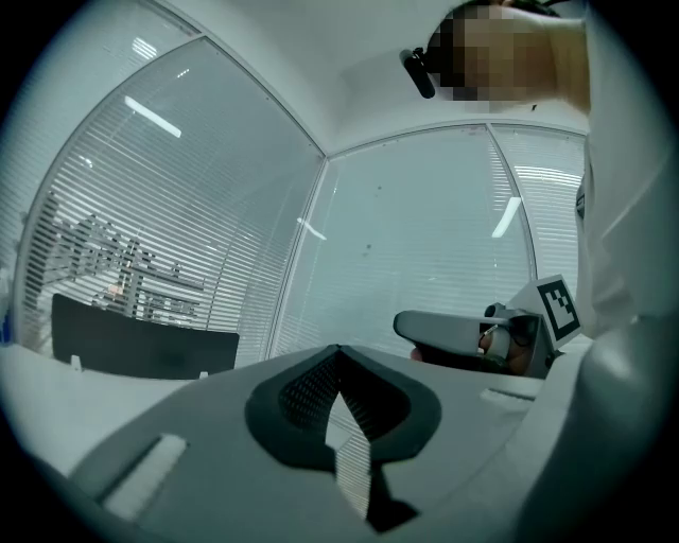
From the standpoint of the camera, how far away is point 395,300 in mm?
618

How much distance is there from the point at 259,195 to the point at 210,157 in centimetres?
30.6

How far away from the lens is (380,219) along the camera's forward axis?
76.5 cm

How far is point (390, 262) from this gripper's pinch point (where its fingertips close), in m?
0.61

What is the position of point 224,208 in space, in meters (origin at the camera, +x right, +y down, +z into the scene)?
(-0.528, -0.280, 0.610)

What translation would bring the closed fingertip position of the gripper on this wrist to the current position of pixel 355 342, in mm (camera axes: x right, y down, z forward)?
(58, 255, 536)

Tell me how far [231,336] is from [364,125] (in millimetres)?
1743

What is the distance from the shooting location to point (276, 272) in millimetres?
885

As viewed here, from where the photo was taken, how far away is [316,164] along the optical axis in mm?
1089

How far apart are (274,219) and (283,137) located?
556 millimetres

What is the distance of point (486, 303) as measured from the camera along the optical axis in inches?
17.45

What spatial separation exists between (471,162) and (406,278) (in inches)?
27.80

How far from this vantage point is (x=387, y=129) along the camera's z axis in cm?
92.4

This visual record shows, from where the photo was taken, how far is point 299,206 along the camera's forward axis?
99.6cm

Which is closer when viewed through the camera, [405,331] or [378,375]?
[378,375]

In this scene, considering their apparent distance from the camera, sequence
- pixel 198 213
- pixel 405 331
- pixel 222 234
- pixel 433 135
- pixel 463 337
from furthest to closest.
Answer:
pixel 433 135 → pixel 222 234 → pixel 198 213 → pixel 405 331 → pixel 463 337

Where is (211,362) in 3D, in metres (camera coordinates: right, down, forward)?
(-0.573, 0.413, 0.539)

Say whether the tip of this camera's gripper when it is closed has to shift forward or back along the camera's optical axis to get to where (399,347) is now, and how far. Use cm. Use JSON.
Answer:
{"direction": "forward", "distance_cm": 44.4}

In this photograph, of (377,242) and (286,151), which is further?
(286,151)

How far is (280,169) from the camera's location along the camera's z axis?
32.99 inches

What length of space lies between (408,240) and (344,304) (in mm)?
410

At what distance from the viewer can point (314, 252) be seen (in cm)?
92.1

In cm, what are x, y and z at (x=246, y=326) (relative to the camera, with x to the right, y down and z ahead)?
(-48.6, 29.3, 73.5)

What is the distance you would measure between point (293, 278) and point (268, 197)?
0.49m

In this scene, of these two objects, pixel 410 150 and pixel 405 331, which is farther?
pixel 410 150

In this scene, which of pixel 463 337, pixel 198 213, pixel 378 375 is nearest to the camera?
pixel 378 375

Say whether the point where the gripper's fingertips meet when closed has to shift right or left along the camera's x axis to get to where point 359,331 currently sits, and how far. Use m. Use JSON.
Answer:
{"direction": "right", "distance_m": 0.071}
